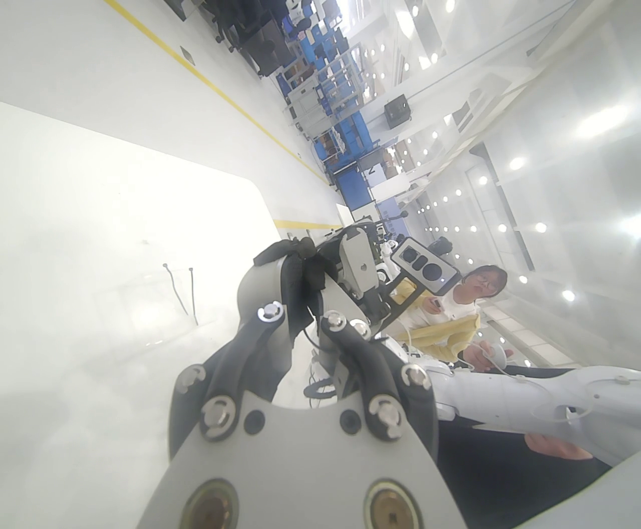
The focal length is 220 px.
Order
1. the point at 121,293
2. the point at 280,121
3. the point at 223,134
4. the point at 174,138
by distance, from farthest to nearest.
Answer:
the point at 280,121 → the point at 223,134 → the point at 174,138 → the point at 121,293

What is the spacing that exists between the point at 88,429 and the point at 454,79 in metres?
8.16

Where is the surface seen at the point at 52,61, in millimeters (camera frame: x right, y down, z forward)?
(-1144, -902, 997)

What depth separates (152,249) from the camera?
0.36 metres

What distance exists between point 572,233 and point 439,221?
3579mm

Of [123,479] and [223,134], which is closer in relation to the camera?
[123,479]

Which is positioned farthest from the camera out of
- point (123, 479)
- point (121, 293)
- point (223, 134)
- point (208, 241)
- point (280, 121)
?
point (280, 121)

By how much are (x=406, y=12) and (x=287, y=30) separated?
433.2cm

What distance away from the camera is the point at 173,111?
1588mm

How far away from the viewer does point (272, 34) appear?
11.076 feet

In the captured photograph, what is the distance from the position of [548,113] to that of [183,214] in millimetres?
9451

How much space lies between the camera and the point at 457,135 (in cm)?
778.6

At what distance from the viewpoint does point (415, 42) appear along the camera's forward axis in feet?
20.30

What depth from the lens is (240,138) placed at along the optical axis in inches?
94.40

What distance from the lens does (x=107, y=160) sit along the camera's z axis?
34.6cm

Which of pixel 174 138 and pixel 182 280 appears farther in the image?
pixel 174 138

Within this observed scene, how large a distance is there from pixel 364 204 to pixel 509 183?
5863 millimetres

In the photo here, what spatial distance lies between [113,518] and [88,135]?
474 millimetres

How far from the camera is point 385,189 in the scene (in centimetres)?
792.0

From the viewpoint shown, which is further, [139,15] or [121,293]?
[139,15]

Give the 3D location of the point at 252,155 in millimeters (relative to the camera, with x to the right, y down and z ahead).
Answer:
(-633, -1208, 2510)

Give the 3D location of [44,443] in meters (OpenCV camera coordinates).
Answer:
(-0.231, 0.158, 0.195)

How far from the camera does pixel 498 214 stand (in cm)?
848.5
